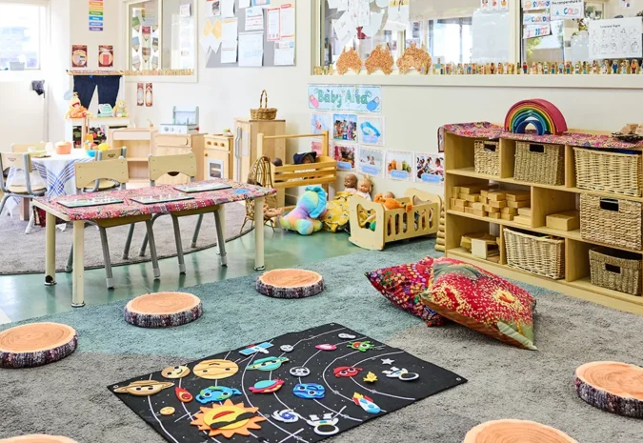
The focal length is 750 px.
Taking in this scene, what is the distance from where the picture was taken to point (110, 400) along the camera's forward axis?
2959mm

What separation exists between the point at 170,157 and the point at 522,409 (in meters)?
3.25

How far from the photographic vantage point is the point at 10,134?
1062 cm

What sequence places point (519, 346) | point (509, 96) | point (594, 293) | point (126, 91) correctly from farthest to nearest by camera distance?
point (126, 91) > point (509, 96) > point (594, 293) > point (519, 346)

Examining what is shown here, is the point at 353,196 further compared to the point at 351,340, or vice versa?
the point at 353,196

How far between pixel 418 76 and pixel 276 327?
2988 mm

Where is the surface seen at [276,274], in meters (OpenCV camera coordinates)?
(-0.28, 0.33, 4.59)

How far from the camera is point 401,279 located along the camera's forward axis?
417 cm

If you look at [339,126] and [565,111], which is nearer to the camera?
[565,111]

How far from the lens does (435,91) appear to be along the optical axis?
19.7 feet

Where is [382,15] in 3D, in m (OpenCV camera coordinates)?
(0.52, -1.76, 6.41)

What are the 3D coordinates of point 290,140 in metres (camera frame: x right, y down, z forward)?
(-0.31, -0.80, 7.39)

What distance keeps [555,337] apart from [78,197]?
9.36ft

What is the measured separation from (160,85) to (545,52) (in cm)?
577

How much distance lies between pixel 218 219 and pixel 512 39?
2434 millimetres

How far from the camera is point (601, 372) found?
124 inches

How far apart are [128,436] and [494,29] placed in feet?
13.4

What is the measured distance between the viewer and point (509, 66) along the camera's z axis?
539 centimetres

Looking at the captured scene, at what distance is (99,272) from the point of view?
5.01m

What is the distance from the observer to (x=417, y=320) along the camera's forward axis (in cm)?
405

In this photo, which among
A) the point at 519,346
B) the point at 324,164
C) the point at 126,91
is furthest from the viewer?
the point at 126,91

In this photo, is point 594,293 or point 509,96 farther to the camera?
point 509,96

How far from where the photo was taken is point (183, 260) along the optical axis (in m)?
4.98
